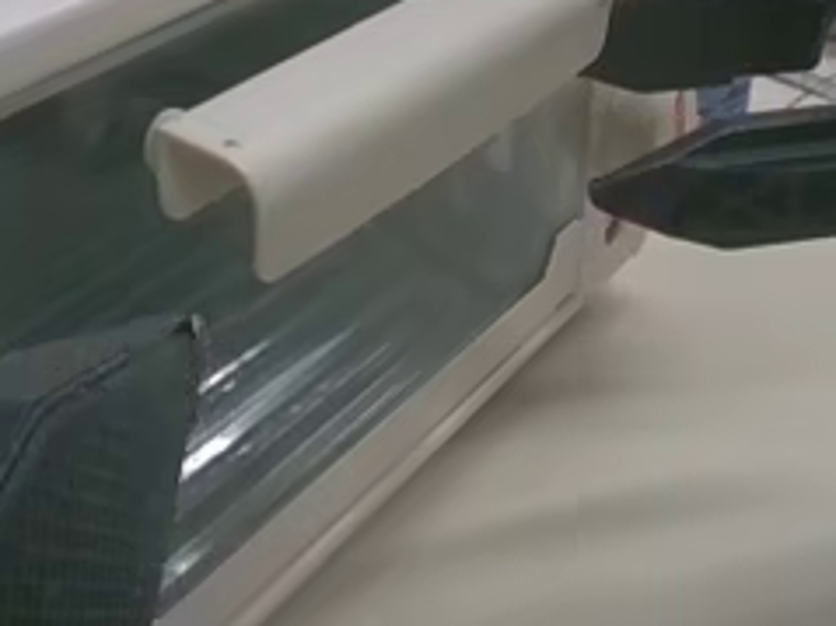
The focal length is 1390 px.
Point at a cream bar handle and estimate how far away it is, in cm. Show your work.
Pixel: (362, 117)
Edge pixels: (354, 27), (429, 181)
Apparent size = √((429 - 354)² + (181 - 27)²) = 171 px
Actual size ≈ 3.2 cm
Depth = focal length × actual size / apparent size = 1390 × 3.2 / 171 = 26.0 cm
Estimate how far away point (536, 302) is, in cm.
40.2
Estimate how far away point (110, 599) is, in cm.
8.2
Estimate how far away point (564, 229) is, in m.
0.41
